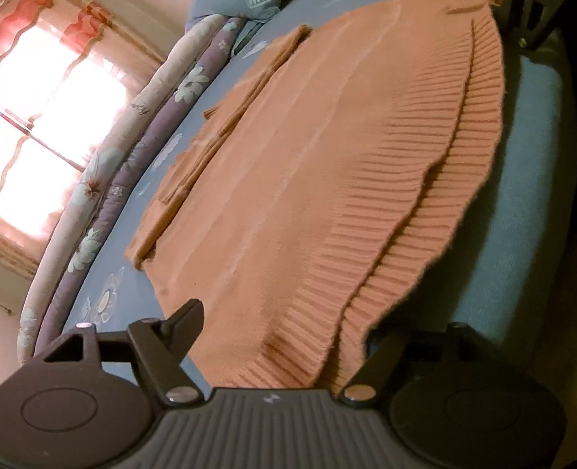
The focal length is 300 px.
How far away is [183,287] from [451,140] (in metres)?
0.256

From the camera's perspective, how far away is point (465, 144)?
0.145 m

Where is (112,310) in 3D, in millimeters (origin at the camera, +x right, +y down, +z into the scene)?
(-307, 134, 456)

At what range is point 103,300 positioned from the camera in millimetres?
537

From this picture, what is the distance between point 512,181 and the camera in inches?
4.93

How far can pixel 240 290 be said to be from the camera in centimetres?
21.7

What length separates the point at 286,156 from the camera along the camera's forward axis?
0.275 metres

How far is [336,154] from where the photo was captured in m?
0.222

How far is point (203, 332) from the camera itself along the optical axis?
220 millimetres

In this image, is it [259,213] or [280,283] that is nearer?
[280,283]

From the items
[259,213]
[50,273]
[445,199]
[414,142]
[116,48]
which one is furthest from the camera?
[116,48]

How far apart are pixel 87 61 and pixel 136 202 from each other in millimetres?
2019

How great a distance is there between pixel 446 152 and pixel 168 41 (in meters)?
2.752

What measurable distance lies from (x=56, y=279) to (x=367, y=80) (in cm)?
116.2

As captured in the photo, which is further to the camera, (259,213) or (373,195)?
(259,213)

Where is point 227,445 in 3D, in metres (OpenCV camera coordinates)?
(-0.010, 0.038, 0.045)

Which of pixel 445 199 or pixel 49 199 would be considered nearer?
pixel 445 199

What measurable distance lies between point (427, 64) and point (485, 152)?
109 mm

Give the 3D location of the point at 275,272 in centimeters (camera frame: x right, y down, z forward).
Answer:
(-0.9, 2.5, 20.3)

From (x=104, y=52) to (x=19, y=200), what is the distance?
139.8 cm

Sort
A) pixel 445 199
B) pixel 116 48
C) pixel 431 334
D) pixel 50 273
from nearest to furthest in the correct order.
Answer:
pixel 431 334, pixel 445 199, pixel 50 273, pixel 116 48

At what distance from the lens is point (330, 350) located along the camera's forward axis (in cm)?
13.7

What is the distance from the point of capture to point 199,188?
0.394 metres
